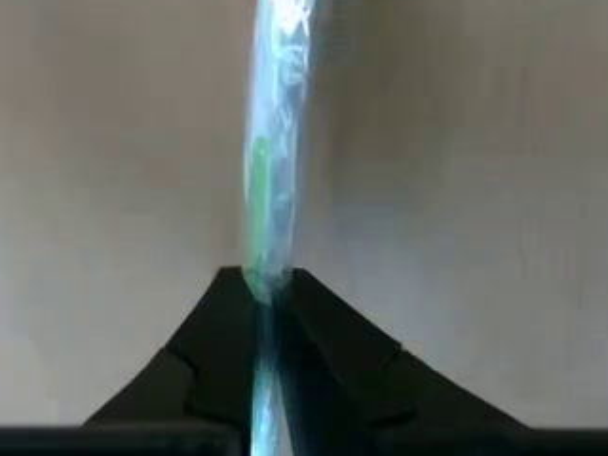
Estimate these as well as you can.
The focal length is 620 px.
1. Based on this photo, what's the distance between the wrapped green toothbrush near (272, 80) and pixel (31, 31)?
3.9 centimetres
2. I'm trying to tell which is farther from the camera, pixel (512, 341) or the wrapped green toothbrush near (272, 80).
Pixel (512, 341)
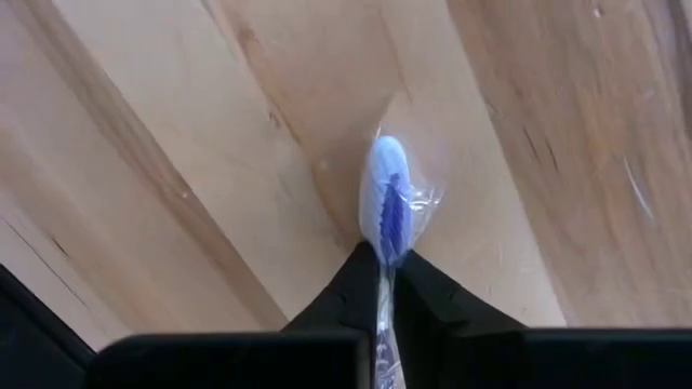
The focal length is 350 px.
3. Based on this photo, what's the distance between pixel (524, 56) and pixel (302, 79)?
4.8 centimetres
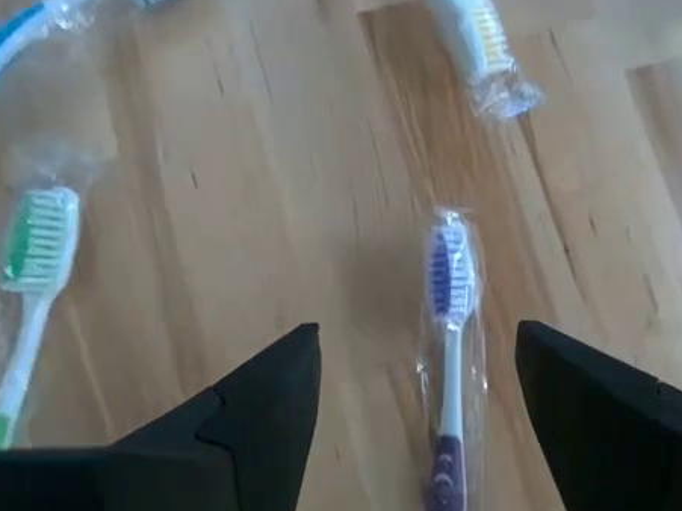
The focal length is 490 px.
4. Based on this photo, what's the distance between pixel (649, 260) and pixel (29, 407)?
19.7 centimetres
